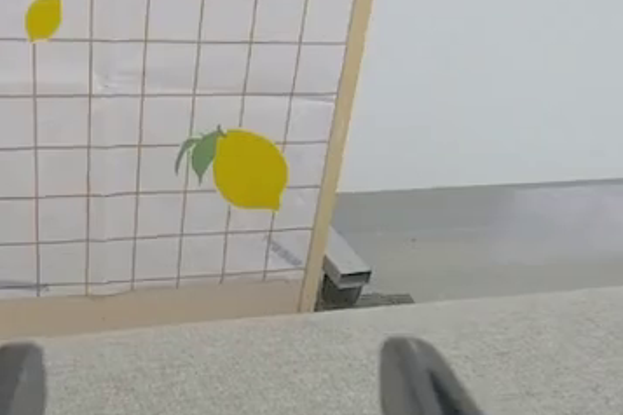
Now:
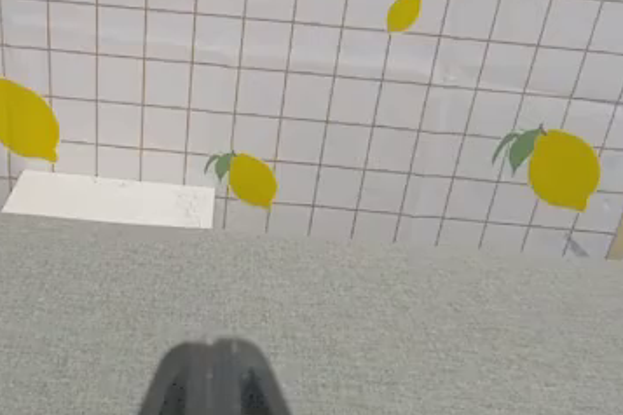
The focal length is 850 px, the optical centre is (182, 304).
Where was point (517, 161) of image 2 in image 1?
[201, 167]
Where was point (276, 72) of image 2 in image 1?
out of view
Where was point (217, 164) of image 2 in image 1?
out of view
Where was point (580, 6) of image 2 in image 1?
out of view
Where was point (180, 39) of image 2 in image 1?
out of view
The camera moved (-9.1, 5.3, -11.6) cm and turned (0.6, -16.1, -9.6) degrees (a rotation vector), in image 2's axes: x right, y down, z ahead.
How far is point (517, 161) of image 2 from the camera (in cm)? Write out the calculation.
In image 1: (201, 167)
Lens distortion: small
With the camera's turn undone = (201, 167) rotated by (-0.6, 16.1, 9.6) degrees = (470, 195)
Parallax in x = 470 - 517 = -47 px
Pixels from centre = 470 - 182 = 288 px
Depth = (focal length × move right - pixels from centre × move ahead) / parallax = (850 × (-9.1) - 288 × (-11.6)) / (-47) = (-7735 - (-3340.8)) / (-47) = -4394.2 / (-47) = 93.5 cm
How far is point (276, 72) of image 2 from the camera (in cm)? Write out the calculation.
In image 1: out of view, so can't triangulate
Depth by eye ≈ 88.3 cm
